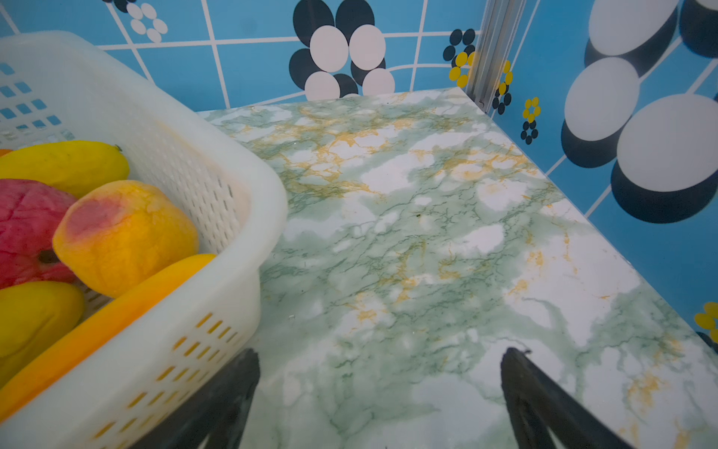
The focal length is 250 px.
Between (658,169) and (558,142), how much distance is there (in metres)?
0.110

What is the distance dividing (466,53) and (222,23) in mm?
353

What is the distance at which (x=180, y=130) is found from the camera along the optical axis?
0.137 metres

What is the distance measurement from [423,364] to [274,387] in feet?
0.298

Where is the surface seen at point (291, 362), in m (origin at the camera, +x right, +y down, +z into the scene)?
(-0.054, 0.084, 0.156)

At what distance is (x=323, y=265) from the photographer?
7.84 inches

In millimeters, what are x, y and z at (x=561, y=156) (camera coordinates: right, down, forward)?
(236, -74, 322)

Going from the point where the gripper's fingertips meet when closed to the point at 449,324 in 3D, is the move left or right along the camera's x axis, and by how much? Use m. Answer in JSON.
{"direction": "right", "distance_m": 0.051}

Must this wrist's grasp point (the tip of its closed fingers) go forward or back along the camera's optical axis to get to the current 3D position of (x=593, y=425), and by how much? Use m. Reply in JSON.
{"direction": "back", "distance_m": 0.033}

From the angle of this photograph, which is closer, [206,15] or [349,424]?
[349,424]

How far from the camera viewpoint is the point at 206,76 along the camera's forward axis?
14.00 inches

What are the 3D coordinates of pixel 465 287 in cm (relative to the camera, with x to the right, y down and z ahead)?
(6.7, 5.0, 19.1)

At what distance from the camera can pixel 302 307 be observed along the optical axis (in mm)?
178

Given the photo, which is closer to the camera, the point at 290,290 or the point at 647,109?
the point at 290,290

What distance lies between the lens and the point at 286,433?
0.135 metres

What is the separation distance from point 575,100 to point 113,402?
421 millimetres

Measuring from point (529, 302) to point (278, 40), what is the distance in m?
0.414

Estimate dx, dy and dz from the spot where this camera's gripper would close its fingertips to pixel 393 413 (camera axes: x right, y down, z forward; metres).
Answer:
(0.010, 0.053, 0.048)

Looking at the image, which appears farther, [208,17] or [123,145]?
[208,17]

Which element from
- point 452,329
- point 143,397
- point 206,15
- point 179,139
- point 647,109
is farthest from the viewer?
point 206,15

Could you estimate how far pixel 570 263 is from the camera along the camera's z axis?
206 mm

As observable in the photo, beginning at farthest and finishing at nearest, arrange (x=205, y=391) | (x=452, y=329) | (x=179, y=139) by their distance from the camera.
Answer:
(x=452, y=329)
(x=179, y=139)
(x=205, y=391)

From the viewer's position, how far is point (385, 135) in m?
0.320

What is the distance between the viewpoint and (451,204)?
0.245 meters

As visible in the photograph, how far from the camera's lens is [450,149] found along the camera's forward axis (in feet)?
0.994

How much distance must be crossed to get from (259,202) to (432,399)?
0.140m

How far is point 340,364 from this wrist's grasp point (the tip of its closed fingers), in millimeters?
74
